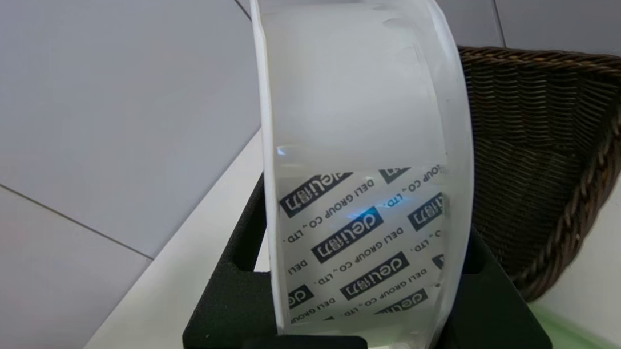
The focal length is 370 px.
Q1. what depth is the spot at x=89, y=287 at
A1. Approx. 22 in.

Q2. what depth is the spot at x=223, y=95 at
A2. Approx. 24 in.

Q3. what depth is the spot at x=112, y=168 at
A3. Approx. 21 in.

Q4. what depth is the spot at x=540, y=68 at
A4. Approx. 11 in.

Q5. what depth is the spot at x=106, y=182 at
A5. Approx. 21 in.

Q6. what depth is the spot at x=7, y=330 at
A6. Approx. 21 in.

